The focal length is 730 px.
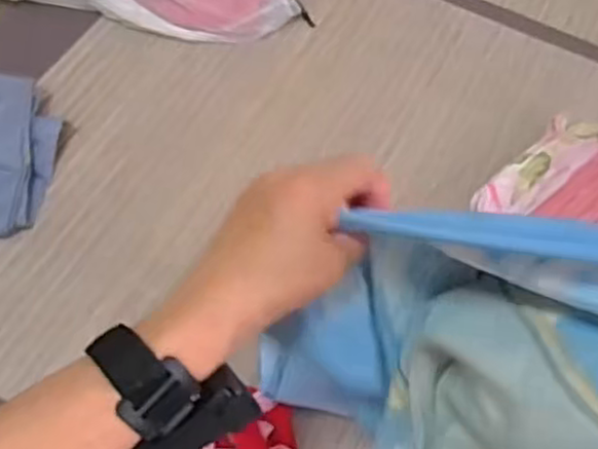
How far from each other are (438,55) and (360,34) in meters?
0.105

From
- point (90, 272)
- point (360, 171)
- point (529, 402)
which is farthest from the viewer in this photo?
point (90, 272)

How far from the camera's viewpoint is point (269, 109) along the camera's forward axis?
0.866 metres

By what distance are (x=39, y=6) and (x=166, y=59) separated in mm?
185

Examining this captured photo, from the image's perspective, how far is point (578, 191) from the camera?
72.8 centimetres

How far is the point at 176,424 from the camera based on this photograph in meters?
0.386

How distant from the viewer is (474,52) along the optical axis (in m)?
0.912

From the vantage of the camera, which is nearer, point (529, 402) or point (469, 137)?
point (529, 402)

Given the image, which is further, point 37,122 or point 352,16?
point 352,16

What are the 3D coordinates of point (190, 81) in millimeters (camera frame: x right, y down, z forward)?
(-132, -176, 893)

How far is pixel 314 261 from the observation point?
38.0cm

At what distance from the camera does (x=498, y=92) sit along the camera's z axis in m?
0.887

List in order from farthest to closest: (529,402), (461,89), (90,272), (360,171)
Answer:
(461,89), (90,272), (360,171), (529,402)

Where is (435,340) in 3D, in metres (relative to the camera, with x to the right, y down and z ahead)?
(0.077, 0.065, 0.410)

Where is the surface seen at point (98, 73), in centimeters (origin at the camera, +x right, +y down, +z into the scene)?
(-24.3, -18.4, 89.1)

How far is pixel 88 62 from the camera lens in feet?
2.944

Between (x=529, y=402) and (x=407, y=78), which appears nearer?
(x=529, y=402)

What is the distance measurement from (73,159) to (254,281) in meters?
0.530

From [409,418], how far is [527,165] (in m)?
0.395

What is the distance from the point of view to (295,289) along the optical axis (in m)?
0.379

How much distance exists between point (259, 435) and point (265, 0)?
1.709 feet

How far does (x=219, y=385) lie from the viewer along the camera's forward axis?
0.393 m

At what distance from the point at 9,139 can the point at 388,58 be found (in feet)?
1.494
